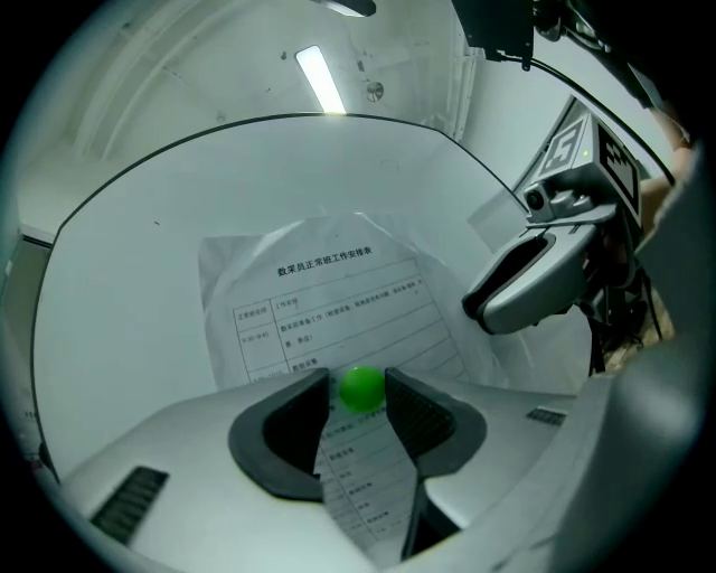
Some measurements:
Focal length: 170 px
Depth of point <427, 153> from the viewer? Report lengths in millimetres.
293
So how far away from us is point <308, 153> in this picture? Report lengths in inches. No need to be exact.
8
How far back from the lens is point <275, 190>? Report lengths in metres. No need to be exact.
0.15
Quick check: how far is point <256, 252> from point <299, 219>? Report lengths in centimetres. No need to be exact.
5
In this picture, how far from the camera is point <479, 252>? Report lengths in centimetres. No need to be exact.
19
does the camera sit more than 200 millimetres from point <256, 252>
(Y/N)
N
